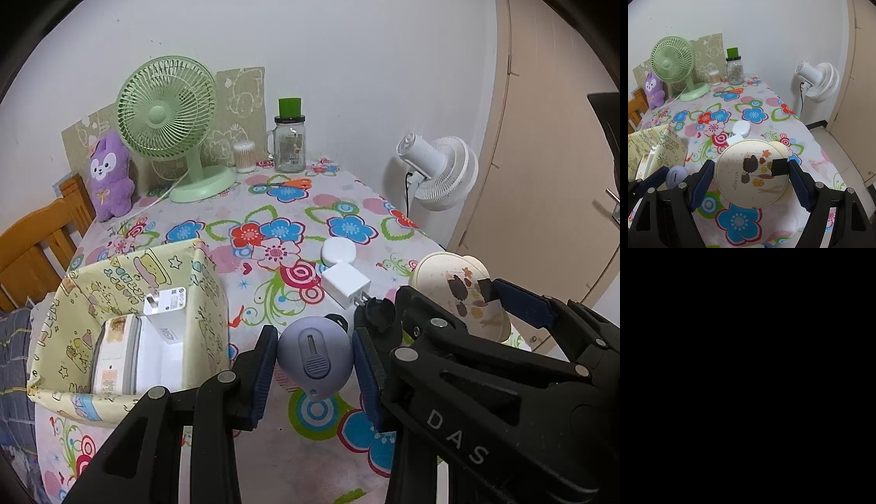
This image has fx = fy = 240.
From where this photo was taken, how far away is the square white charger at (346,284)?
Approx. 26.3 cm.
farther from camera: the smooth white oval case at (338,250) or the black round holder at (378,311)?
The smooth white oval case.
Is pixel (454,261) further away from the camera than pixel (386,314)? (yes/no)
No.
Checking: how far is pixel (367,136) from my camera right now?
Approx. 69.2 cm.
Which has the lower depth value, pixel (290,214) or pixel (219,180)?
Pixel (290,214).
Looking at this photo, is pixel (376,472) or pixel (224,378) farther from where the picture was taken?
Pixel (376,472).
Could you tell me how far apart the smooth white oval case at (338,250) and the square white charger at (346,284) really are?
Approx. 6.5 cm.
Could you work out the distance between the black round holder at (378,311) and pixel (386,314)?
Approx. 0.9 cm.
